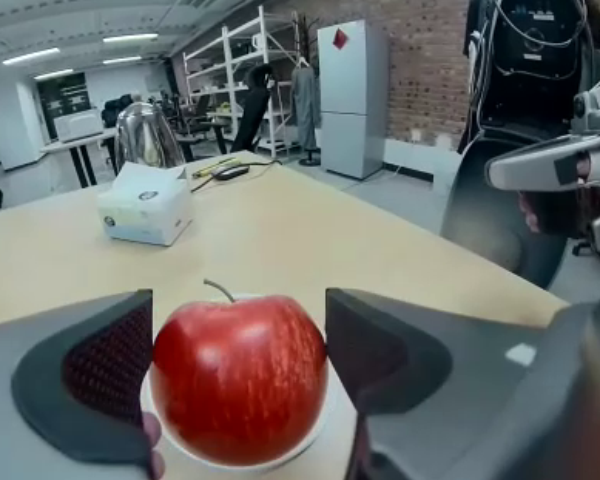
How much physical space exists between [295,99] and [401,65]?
49.18 inches

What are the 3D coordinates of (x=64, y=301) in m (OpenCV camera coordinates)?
(-0.283, 0.099, 0.204)

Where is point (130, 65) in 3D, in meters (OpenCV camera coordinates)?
(-3.666, -3.827, 3.311)

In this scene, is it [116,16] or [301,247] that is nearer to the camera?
[301,247]

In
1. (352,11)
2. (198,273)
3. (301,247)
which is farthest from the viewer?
(352,11)

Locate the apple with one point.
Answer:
(238, 380)

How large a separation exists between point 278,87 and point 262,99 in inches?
81.47

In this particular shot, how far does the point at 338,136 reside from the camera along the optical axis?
228.9 centimetres

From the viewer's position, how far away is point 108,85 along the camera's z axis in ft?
10.65

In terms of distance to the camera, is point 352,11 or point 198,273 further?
point 352,11

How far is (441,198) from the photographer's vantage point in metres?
2.17

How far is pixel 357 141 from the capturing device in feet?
7.19

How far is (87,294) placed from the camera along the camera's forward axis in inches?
8.75

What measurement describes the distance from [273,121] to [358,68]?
1.40 m

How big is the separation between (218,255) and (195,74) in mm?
4644

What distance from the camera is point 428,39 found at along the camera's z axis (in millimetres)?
1686

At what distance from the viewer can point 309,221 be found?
0.39m

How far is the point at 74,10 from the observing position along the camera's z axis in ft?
4.11
